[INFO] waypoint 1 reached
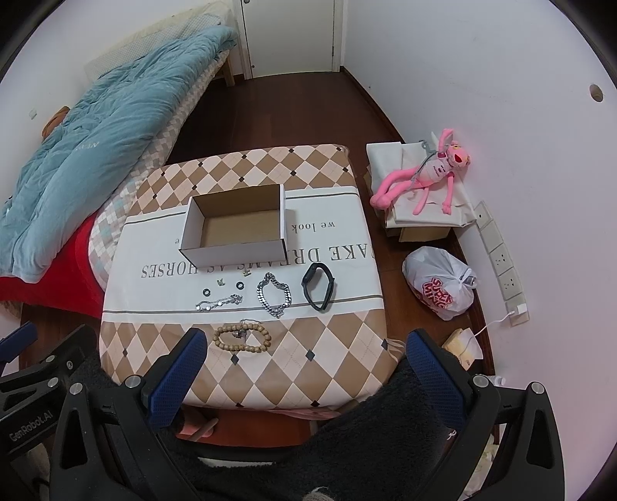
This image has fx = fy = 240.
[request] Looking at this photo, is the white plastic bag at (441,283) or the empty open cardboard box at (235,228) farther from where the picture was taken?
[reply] the white plastic bag
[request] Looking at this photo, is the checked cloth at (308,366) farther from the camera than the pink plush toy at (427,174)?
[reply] no
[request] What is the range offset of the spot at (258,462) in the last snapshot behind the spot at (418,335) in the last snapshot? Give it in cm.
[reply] 19.1 cm
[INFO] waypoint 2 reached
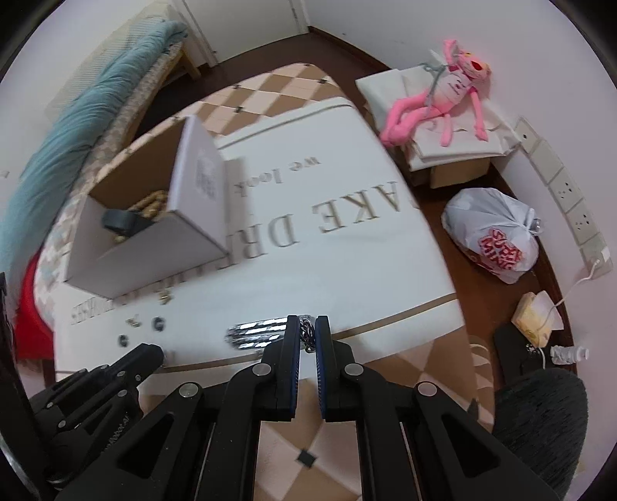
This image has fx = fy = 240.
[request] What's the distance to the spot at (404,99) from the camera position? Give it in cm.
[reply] 51.6 cm
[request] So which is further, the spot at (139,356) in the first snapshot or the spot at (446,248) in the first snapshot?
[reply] the spot at (446,248) in the first snapshot
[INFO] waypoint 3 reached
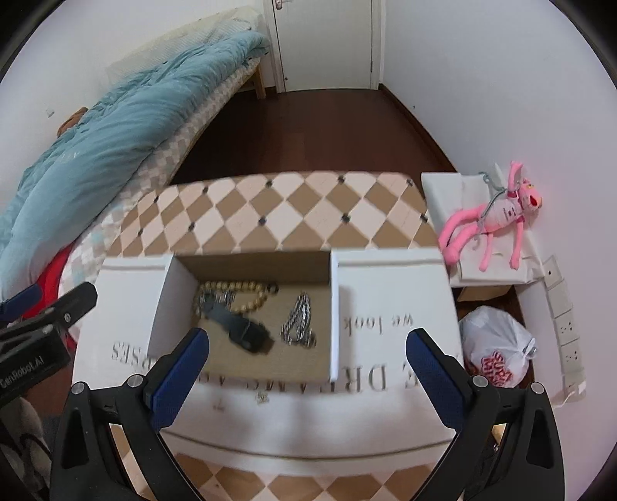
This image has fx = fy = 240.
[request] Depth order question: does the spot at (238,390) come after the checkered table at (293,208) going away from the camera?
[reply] no
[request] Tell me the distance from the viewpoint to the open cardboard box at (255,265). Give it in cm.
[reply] 25.2 cm
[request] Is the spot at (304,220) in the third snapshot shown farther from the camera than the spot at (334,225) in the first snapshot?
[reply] no
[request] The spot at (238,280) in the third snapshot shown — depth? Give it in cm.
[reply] 27.8 cm
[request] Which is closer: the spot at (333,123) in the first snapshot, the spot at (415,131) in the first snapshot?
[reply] the spot at (415,131) in the first snapshot
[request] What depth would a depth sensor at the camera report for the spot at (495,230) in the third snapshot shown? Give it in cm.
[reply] 57.7 cm
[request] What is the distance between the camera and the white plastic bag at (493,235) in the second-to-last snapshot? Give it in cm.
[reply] 40.9 cm
